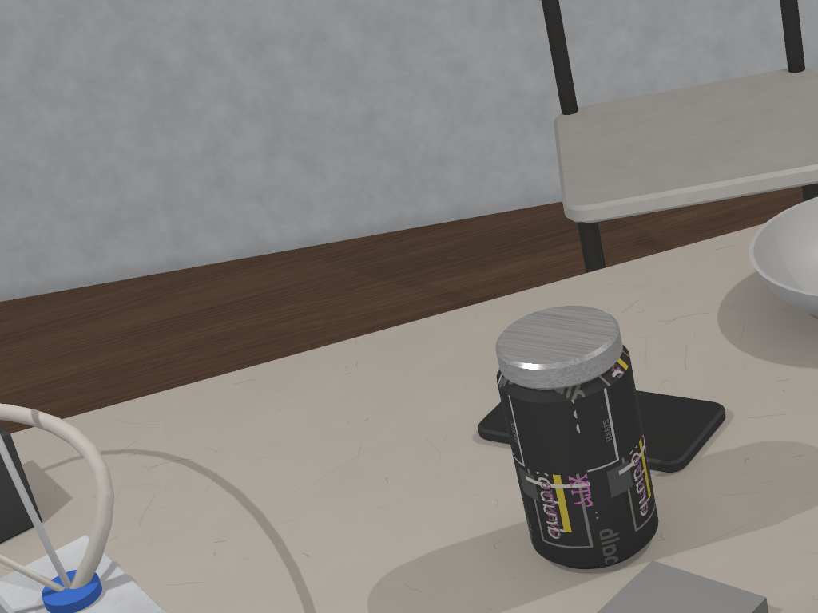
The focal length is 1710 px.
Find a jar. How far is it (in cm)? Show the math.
Location: (576, 437)
Edges: (551, 308), (603, 566)
Span in pixels = √((603 - 551)² + (566 - 308)²) = 263 px
Real span ≈ 14.0 cm
Depth = focal length · real span / span in pixels = 1710 · 14.0 / 263 = 91.0 cm
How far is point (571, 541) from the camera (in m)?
0.91
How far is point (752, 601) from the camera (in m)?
0.85
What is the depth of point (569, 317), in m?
0.90
